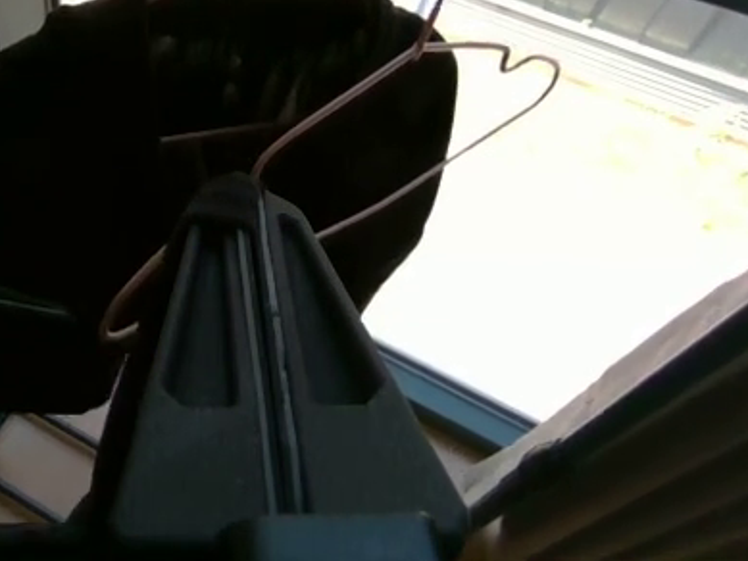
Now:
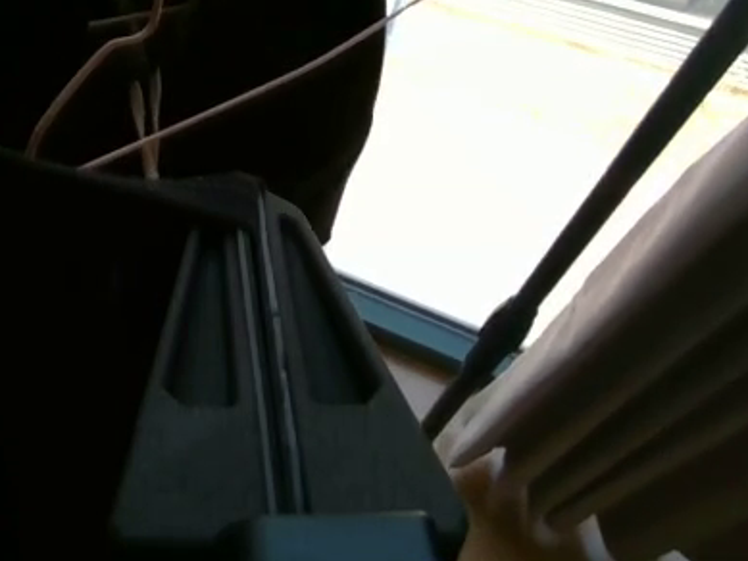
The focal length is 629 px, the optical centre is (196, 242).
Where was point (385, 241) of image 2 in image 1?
[396, 299]
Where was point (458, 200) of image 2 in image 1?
[475, 270]
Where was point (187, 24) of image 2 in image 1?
[256, 140]
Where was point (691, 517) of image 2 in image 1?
out of view
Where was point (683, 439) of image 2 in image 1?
[688, 540]
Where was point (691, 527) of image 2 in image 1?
out of view
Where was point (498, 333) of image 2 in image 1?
[541, 470]
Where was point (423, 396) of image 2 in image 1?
hidden
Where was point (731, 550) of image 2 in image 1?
out of view
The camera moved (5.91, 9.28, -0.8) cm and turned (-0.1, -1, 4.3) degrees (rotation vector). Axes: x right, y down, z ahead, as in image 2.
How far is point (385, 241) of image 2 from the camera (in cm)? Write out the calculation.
Match in image 1: (396, 299)
Lens distortion: small
With the camera's turn undone = (396, 299) rotated by (0.1, 1, -4.3) degrees = (412, 283)
Parallax in y = 283 - 241 = 42 px
Pixels from centre = 283 - 242 = 41 px
Depth = (focal length * move down - pixels from centre * move ahead) / parallax = (629 * 9.28 - 41 * (-0.8)) / 42 = (5837.12 - (-32.8)) / 42 = 5869.92 / 42 = 139.8 cm
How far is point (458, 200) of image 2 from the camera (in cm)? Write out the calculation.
Match in image 1: (475, 270)
Lens distortion: small
With the camera's turn undone = (475, 270) rotated by (0.1, 1, -4.3) degrees = (490, 248)
Parallax in y = 248 - 200 = 48 px
Pixels from centre = 248 - 242 = 6 px
Depth = (focal length * move down - pixels from centre * move ahead) / parallax = (629 * 9.28 - 6 * (-0.8)) / 48 = (5837.12 - (-4.8)) / 48 = 5841.92 / 48 = 121.7 cm
